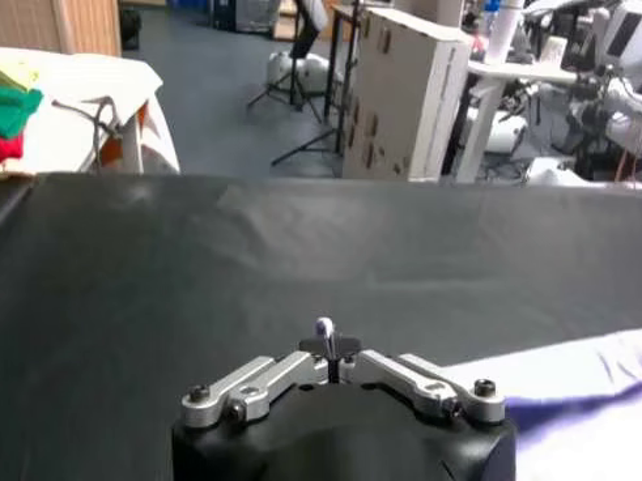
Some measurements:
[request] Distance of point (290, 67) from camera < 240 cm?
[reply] no
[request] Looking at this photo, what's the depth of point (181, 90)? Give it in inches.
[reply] roughly 130.8 in
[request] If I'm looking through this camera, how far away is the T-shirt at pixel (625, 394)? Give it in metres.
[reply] roughly 0.310 m
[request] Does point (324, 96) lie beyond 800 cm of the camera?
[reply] no
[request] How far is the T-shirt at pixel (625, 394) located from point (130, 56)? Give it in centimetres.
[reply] roughly 455.6 cm
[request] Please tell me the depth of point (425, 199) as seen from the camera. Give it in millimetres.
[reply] roughly 547 mm
